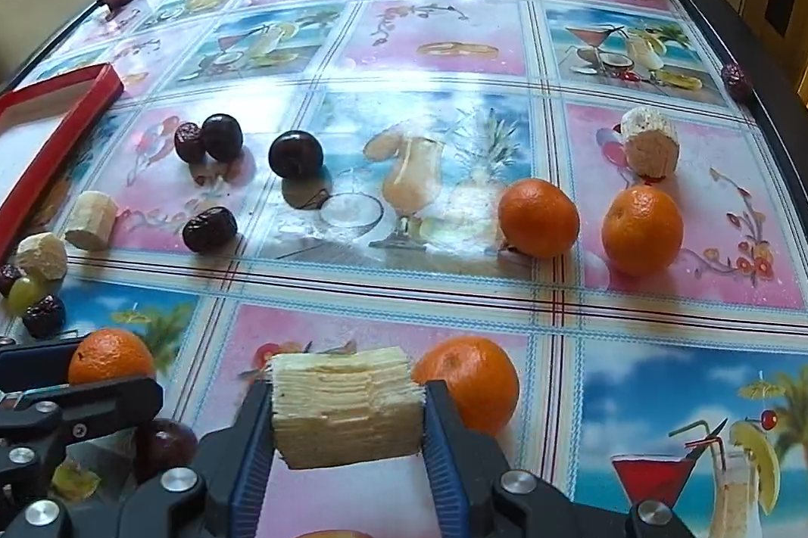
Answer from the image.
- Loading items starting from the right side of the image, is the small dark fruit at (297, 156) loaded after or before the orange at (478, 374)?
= after
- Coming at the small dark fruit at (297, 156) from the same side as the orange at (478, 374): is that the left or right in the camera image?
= right
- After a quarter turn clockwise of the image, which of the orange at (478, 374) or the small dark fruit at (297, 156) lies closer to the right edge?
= the small dark fruit
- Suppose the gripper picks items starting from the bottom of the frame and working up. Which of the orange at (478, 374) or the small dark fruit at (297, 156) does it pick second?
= the small dark fruit
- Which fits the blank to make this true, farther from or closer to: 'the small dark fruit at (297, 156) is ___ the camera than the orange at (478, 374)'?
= farther from
